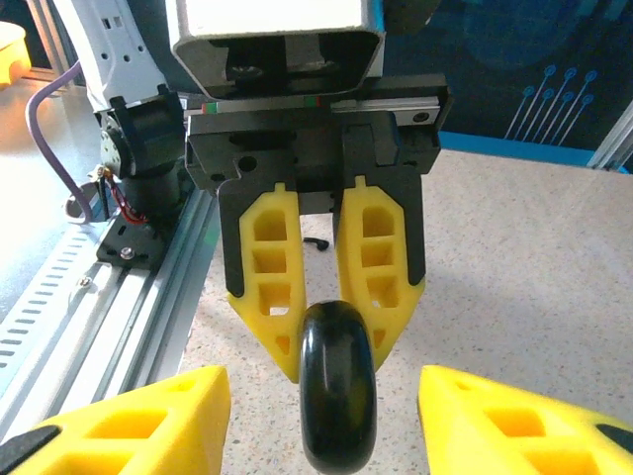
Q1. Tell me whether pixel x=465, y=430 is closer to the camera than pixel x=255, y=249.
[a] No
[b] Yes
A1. [b]

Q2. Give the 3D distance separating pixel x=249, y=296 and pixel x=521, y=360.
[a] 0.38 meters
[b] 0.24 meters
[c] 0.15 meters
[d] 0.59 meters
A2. [a]

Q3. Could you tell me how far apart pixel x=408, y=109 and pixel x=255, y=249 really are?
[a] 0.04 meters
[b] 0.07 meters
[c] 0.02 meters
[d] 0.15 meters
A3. [b]

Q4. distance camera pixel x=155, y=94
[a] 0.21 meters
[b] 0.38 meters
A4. [b]

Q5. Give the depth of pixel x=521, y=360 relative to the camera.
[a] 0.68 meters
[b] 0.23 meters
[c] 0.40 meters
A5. [c]

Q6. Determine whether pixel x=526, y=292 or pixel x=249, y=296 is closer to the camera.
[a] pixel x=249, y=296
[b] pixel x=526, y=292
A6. [a]

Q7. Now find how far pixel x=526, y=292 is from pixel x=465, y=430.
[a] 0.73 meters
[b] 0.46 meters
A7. [b]

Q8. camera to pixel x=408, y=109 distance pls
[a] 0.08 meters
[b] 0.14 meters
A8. [b]

